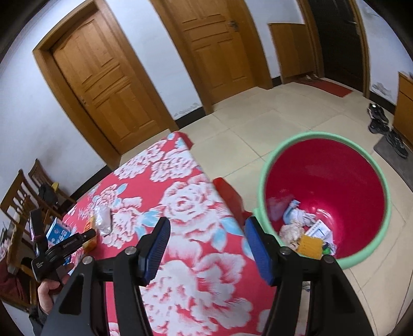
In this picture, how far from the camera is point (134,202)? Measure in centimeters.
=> About 29.8 centimeters
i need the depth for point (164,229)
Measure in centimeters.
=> About 10.0 centimeters
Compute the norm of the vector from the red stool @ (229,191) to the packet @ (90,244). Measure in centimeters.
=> About 34.5 centimeters
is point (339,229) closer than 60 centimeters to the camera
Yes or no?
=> Yes
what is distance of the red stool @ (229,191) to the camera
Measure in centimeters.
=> About 37.8 centimeters
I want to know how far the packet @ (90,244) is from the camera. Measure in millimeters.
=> About 246 millimeters
